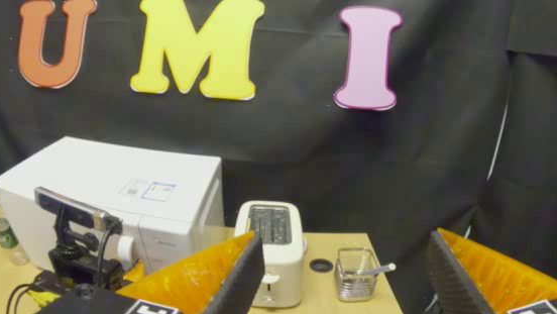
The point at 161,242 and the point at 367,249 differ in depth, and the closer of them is the point at 161,242.
